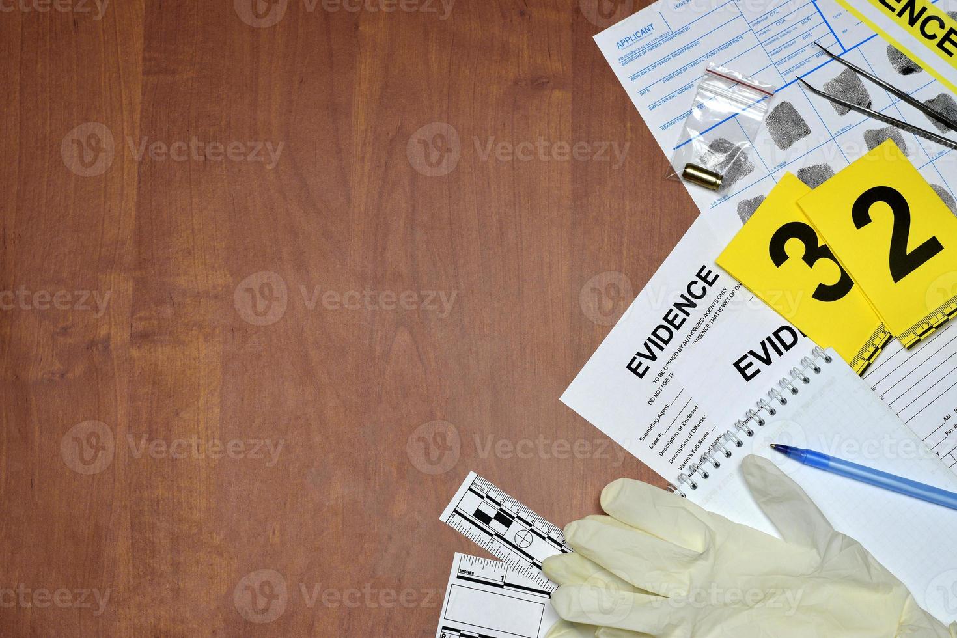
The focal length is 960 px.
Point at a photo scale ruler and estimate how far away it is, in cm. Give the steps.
Pixel: (504, 528)
Endpoints: (456, 493), (557, 585)
Apparent span = sqrt((557 - 456)**2 + (585 - 493)**2) = 137 px
Physical span ~ 6.7 cm
Depth = focal length * physical span / apparent span = 960 * 6.7 / 137 = 46.9 cm
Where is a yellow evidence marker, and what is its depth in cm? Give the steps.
Pixel: (804, 277)
Endpoints: (752, 215), (871, 360)
Apparent span = sqrt((871 - 752)**2 + (360 - 215)**2) = 188 px
Physical span ~ 9.2 cm
Depth = focal length * physical span / apparent span = 960 * 9.2 / 188 = 47.0 cm
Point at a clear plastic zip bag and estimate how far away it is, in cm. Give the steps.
Pixel: (721, 129)
Endpoints: (698, 185), (743, 75)
Apparent span = sqrt((743 - 698)**2 + (185 - 75)**2) = 119 px
Physical span ~ 5.9 cm
Depth = focal length * physical span / apparent span = 960 * 5.9 / 119 = 47.6 cm
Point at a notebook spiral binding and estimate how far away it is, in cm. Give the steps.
Pixel: (750, 422)
Endpoints: (674, 493), (825, 351)
Apparent span = sqrt((825 - 674)**2 + (493 - 351)**2) = 207 px
Physical span ~ 10.1 cm
Depth = focal length * physical span / apparent span = 960 * 10.1 / 207 = 46.8 cm
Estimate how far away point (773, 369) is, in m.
0.47
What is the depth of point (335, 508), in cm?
46.7
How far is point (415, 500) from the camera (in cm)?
46.6
